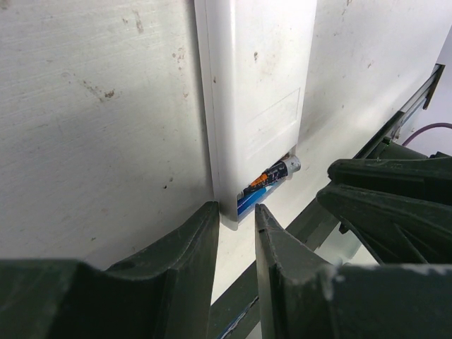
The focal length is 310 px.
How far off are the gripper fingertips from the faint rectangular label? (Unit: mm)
46 mm
